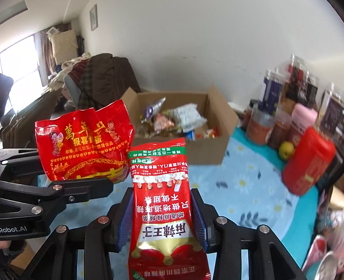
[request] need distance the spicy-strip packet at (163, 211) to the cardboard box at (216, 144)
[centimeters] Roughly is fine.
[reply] 22 centimeters
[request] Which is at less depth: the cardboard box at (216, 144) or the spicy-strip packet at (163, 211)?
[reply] The spicy-strip packet
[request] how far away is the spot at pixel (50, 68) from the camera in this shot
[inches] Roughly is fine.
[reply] 76 inches
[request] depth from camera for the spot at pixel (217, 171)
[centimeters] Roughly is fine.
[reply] 32 centimeters
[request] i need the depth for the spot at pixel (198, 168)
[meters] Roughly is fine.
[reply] 0.33 meters
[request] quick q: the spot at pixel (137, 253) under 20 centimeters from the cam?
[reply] Yes
